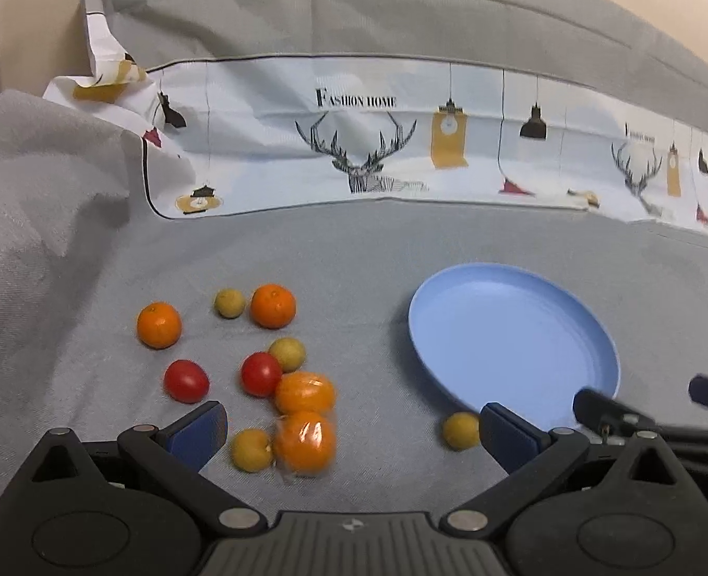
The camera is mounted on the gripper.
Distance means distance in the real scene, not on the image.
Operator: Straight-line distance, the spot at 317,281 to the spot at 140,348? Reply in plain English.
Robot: About 17.9 cm, straight-line.
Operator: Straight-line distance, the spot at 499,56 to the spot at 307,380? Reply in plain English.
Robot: About 59.8 cm, straight-line.
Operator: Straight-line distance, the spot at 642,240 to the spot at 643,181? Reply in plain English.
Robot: About 26.4 cm, straight-line.
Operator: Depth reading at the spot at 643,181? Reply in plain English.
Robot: The spot at 643,181 sits about 65.8 cm away.
